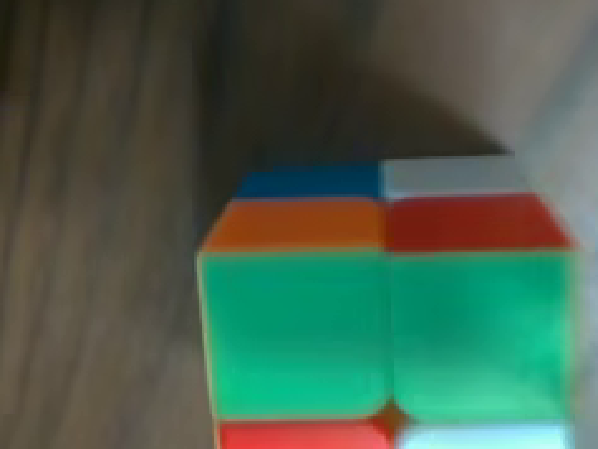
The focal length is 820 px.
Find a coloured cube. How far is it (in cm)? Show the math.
Position in the image: (384, 271)
Edges: (208, 361), (574, 361)
Span in the image = 574 - 208 = 366 px
Actual span: about 4.8 cm
Depth = focal length * actual span / span in the image = 820 * 4.8 / 366 = 10.8 cm
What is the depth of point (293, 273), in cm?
10.6
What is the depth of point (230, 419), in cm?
11.2
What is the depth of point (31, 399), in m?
0.171
